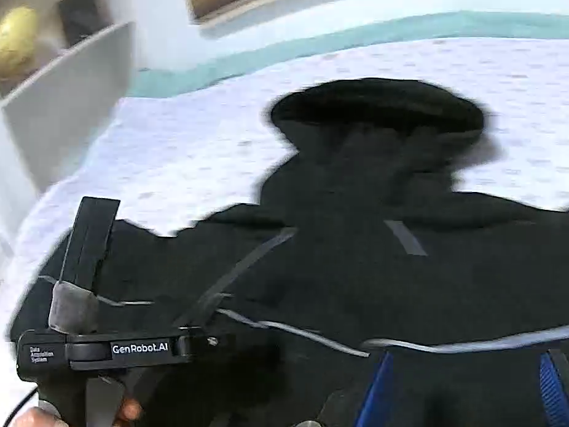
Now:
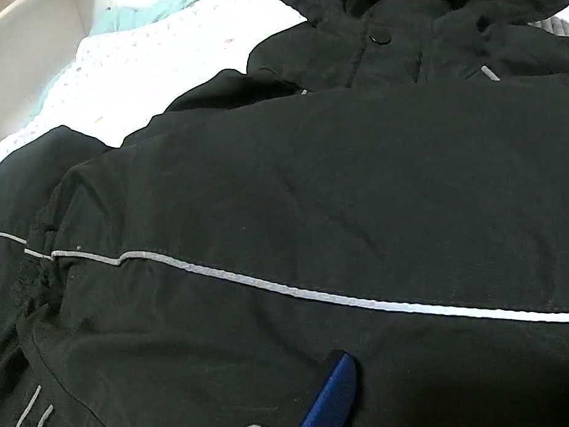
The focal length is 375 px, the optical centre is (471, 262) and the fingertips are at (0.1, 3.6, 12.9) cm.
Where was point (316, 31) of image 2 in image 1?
[301, 167]
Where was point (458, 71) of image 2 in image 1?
[386, 227]
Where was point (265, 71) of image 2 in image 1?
[262, 212]
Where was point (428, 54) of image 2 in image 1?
[372, 201]
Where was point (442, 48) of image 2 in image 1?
[382, 195]
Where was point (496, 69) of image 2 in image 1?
[411, 226]
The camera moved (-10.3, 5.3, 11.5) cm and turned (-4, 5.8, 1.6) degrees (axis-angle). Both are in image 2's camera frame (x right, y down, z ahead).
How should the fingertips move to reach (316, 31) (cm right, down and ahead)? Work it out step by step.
In image 1: (301, 167)
Lens distortion: too large to triangulate
Estimated depth ≈ 22.4 cm
Right of the camera ≈ -11.6 cm
Down from the camera ≈ -17.4 cm
Offset = (right, down, depth) - fingertips = (-11.6, -17.4, 22.4) - (0.1, 3.6, 12.9) = (-11.7, -21.0, 9.5) cm
Between the fingers? no
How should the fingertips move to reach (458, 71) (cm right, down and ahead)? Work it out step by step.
In image 1: (386, 227)
Lens distortion: too large to triangulate
Estimated depth ≈ 19.2 cm
Right of the camera ≈ -0.7 cm
Down from the camera ≈ -10.8 cm
Offset = (right, down, depth) - fingertips = (-0.7, -10.8, 19.2) - (0.1, 3.6, 12.9) = (-0.8, -14.4, 6.3) cm
Between the fingers? no
